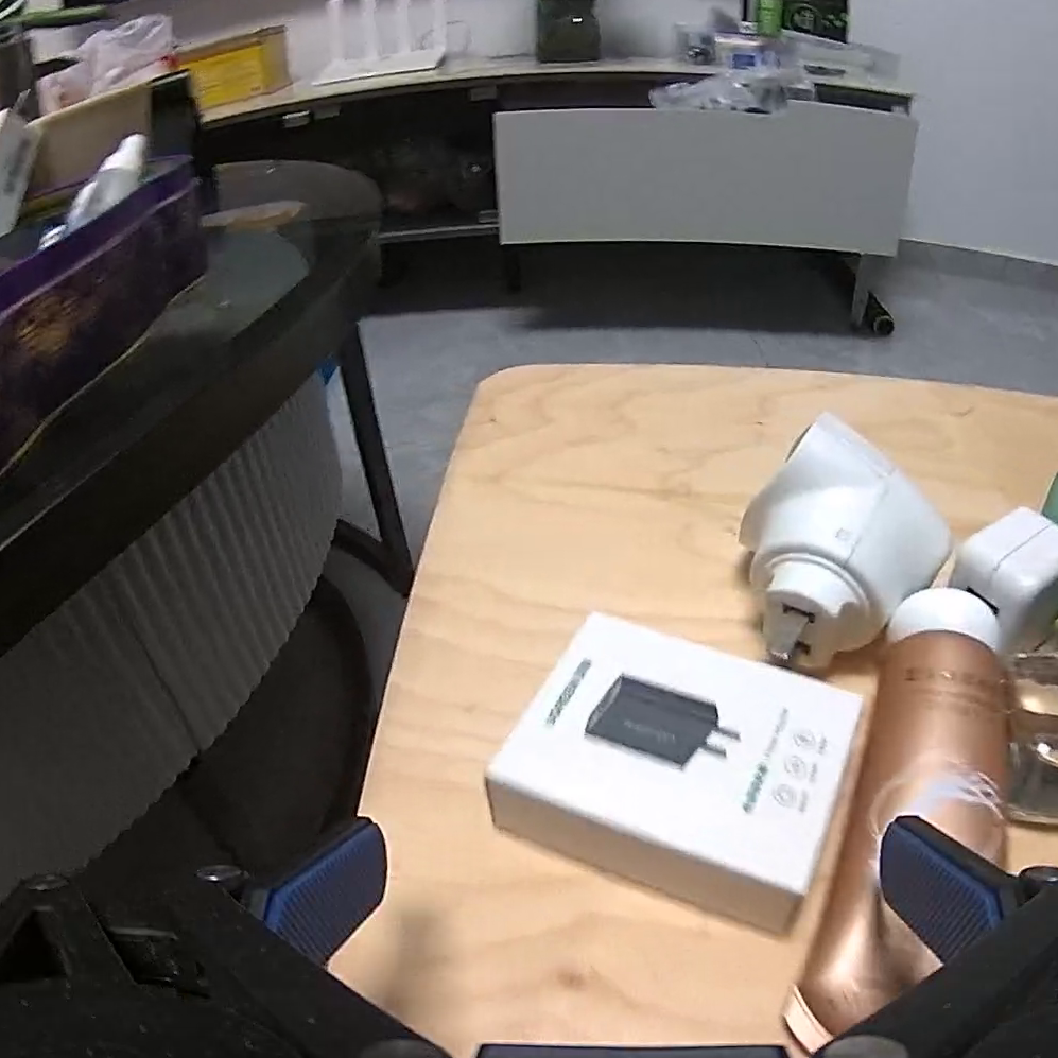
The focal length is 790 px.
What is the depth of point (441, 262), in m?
1.43
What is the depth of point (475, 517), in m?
0.28
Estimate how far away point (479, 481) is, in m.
0.29
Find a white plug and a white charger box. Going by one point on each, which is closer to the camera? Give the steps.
White plug: at (842, 535), depth ≈ 21.0 cm
White charger box: at (689, 769), depth ≈ 17.5 cm
Compare the depths: 17.5 < 21.0
Closer: white charger box
